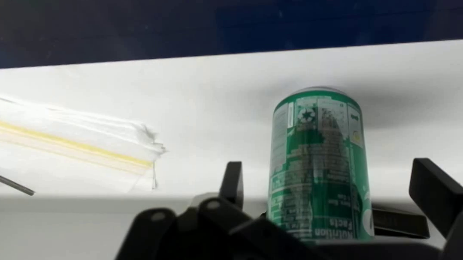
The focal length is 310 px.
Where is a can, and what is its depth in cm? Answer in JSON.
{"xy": [318, 157], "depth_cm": 16.5}
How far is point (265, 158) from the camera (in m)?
0.28
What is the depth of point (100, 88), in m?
0.21
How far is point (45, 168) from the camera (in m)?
0.35
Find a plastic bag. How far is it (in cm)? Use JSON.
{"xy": [67, 144], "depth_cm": 29.1}
